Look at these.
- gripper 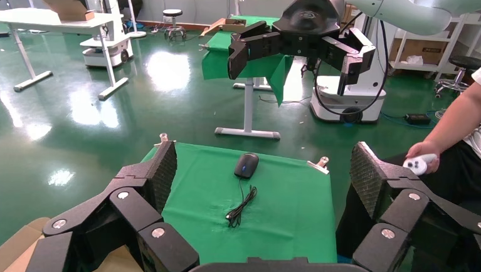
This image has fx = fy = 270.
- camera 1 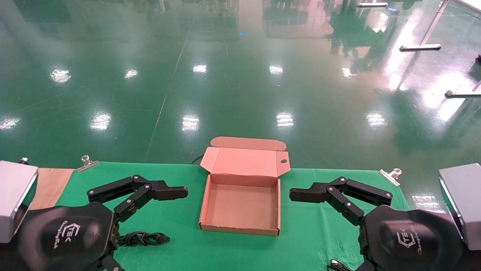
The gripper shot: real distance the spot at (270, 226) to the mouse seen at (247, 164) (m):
0.232
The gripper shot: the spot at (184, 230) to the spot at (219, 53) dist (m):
1.553
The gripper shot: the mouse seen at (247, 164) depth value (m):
0.873
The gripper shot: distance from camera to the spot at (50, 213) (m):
1.793
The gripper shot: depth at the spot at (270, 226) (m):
0.694
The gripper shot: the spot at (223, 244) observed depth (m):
0.648
